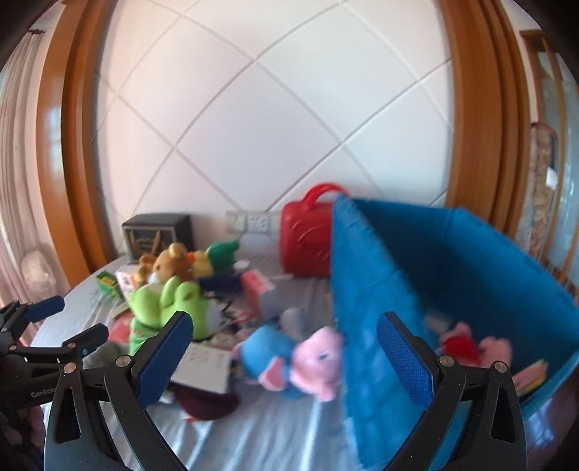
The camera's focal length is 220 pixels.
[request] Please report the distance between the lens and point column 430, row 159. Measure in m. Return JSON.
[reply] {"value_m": 0.654}
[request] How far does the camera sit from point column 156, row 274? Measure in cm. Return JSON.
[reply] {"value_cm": 45.1}
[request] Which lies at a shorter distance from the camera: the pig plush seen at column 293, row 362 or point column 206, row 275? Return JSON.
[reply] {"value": "pig plush seen at column 293, row 362"}
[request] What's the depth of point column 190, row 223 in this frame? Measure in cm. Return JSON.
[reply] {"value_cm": 77.0}
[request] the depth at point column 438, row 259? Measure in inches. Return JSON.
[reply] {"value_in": 22.1}
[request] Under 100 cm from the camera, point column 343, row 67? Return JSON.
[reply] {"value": true}
